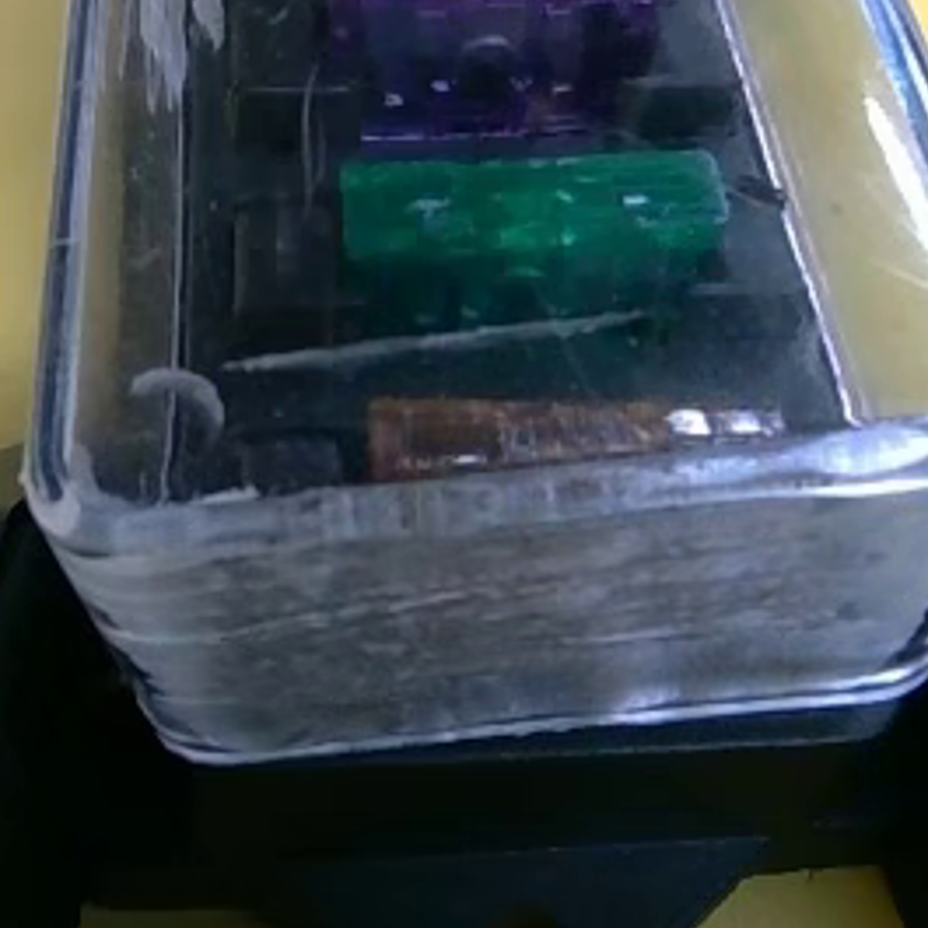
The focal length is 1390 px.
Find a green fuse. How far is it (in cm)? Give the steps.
Pixel: (453, 246)
Edges: (345, 248), (720, 234)
Apparent span = √((720 − 345)² + (248 − 234)²) = 375 px
Physical span ≈ 1.9 cm
Depth = focal length × physical span / apparent span = 1390 × 1.9 / 375 = 7.0 cm
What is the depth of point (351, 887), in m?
0.076
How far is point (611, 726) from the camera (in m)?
0.071
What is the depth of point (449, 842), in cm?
7.6
